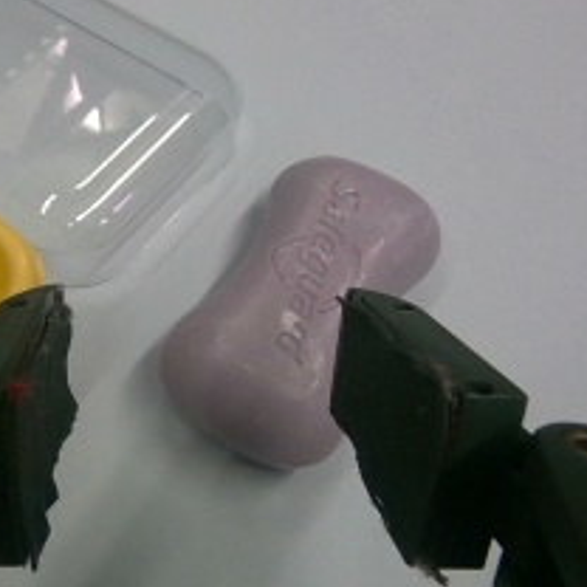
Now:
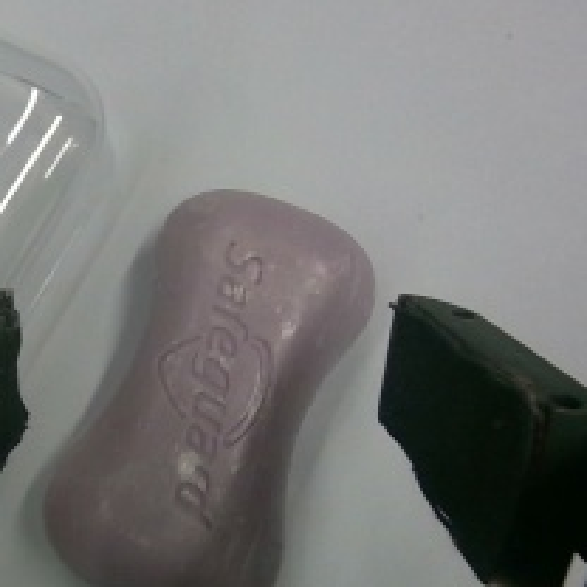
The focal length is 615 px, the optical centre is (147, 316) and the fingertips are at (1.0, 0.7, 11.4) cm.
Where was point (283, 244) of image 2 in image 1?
[375, 188]
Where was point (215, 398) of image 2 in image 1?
[314, 279]
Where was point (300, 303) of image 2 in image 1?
[385, 227]
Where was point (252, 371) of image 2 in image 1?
[345, 266]
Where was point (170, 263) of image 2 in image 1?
[286, 192]
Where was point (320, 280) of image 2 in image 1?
[401, 215]
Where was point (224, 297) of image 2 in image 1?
[327, 215]
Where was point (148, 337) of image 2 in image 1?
[267, 234]
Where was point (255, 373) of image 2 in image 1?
[347, 268]
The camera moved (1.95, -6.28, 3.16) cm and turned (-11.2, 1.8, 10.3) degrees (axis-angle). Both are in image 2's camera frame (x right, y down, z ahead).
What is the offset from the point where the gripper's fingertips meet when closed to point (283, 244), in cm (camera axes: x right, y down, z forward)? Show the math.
Same point in image 1: (375, 188)
Lens distortion: small
With the camera's turn undone = (375, 188) rotated by (11.2, -1.8, -10.3) degrees = (329, 18)
Shift in y = 18 − 244 = -226 px
Pixels from centre = 18 − 316 = -298 px
Depth = (focal length × move down − pixels from centre × move ahead) / shift = (615 × (-6.28) − (-298) × 3.16) / (-226) = (-3862.2 − (-941.68)) / (-226) = -2920.52 / (-226) = 12.9 cm
Right of the camera = (x − centre x) × depth / focal length = (283 − 147) × 12.9 / 615 = 2.9 cm
Down from the camera = (y − centre y) × depth / focal length = (244 − 316) × 12.9 / 615 = -1.5 cm
From the fingertips = (right, down, depth) − fingertips = (2.9, -1.5, 12.9) − (1.0, 0.7, 11.4) = (1.9, -2.2, 1.5) cm
Would the fingertips close on that exact spot? no
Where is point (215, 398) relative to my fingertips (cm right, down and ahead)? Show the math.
Same point in image 1: (314, 279)
Lens distortion: small
With the camera's turn undone = (314, 279) rotated by (11.2, -1.8, -10.3) degrees = (279, 128)
Shift in y = 128 − 398 = -270 px
Pixels from centre = 128 − 316 = -188 px
Depth = (focal length × move down − pixels from centre × move ahead) / shift = (615 × (-6.28) − (-188) × 3.16) / (-270) = (-3862.2 − (-594.08)) / (-270) = -3268.12 / (-270) = 12.1 cm
Right of the camera = (x − centre x) × depth / focal length = (215 − 147) × 12.1 / 615 = 1.3 cm
Down from the camera = (y − centre y) × depth / focal length = (398 − 316) × 12.1 / 615 = 1.6 cm
From the fingertips = (right, down, depth) − fingertips = (1.3, 1.6, 12.1) − (1.0, 0.7, 11.4) = (0.3, 0.9, 0.7) cm
Would the fingertips close on that exact spot? maybe
